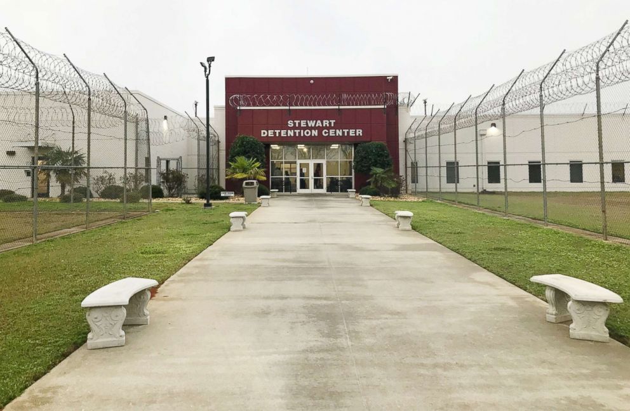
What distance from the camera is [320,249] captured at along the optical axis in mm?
9484

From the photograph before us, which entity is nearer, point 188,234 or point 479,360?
point 479,360

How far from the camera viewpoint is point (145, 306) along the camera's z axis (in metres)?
4.81

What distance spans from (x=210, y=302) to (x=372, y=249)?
15.1 feet

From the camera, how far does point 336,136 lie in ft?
100

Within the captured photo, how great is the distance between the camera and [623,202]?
21.1m

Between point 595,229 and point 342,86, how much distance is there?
22.8 metres

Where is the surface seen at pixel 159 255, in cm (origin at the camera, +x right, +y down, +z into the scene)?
(-301, 96, 866)

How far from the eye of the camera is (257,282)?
6652 mm

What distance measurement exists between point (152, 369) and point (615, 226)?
1347 centimetres

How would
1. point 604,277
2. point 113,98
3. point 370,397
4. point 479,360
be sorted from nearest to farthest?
1. point 370,397
2. point 479,360
3. point 604,277
4. point 113,98

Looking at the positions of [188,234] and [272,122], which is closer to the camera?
[188,234]

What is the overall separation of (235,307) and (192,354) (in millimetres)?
1446

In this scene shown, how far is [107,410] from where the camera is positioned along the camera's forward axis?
3.04 m

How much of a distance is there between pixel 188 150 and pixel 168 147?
376 cm

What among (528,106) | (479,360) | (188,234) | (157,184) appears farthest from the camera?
(157,184)

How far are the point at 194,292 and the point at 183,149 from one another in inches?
1169

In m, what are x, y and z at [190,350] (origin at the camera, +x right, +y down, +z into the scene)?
(-1.13, 1.32, 4.07)

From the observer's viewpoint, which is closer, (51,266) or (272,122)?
(51,266)

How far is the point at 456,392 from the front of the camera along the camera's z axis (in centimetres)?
327

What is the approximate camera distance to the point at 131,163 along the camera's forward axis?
2711 centimetres

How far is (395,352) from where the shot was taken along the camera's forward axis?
3994 mm

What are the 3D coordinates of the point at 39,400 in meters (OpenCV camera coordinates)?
(-1.93, 1.37, 3.15)
